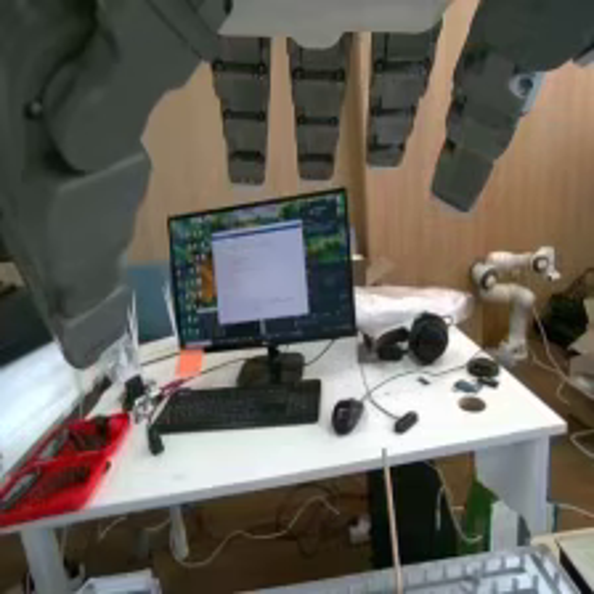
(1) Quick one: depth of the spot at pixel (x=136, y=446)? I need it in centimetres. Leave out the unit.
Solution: 91
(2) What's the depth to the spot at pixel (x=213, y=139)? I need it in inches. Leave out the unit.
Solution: 105
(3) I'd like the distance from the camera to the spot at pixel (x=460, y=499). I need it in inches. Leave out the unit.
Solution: 66
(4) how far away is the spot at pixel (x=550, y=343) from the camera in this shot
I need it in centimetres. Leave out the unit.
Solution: 290
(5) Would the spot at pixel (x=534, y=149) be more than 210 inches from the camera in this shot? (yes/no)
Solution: No
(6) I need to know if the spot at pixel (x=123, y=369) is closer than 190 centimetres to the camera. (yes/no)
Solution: Yes
